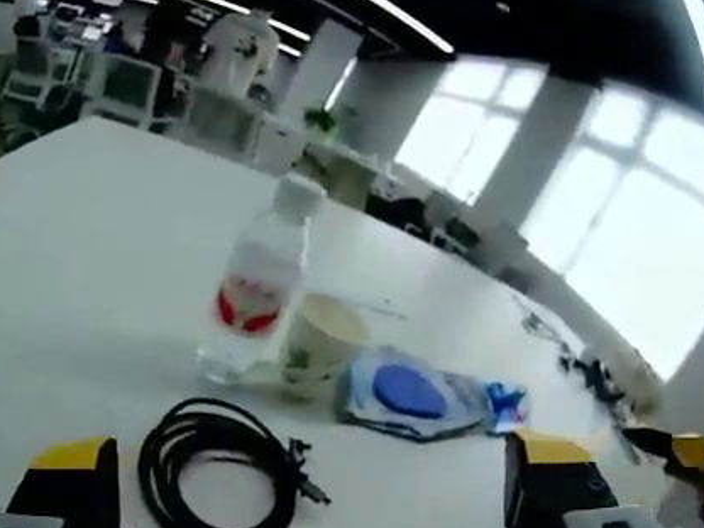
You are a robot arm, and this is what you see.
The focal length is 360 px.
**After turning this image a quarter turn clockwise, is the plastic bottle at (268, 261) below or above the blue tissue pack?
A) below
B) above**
B)

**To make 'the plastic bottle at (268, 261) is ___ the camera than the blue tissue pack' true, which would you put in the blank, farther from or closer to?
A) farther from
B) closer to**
B)

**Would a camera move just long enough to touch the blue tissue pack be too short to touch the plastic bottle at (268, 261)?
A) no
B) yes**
A)

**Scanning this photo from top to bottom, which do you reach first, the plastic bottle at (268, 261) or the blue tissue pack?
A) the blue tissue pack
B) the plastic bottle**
B)

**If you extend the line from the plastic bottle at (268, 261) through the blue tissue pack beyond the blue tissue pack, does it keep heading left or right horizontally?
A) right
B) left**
A)

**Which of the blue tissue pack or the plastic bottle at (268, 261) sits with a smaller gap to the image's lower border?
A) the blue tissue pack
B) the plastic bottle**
A)

